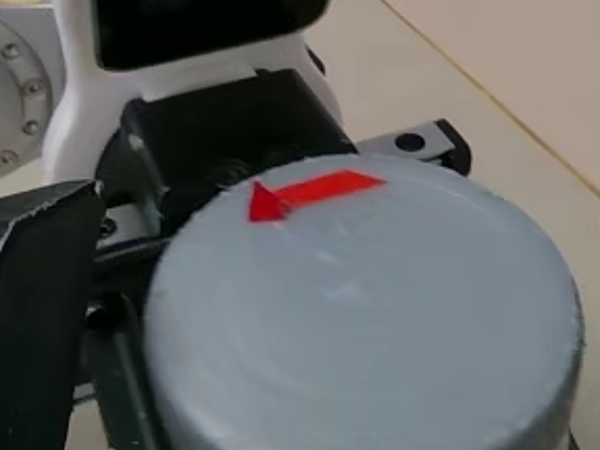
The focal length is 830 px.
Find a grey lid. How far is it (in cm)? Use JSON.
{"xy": [361, 357], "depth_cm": 8.2}
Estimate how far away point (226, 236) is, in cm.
9.9
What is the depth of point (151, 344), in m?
0.089
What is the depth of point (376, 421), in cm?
7.8
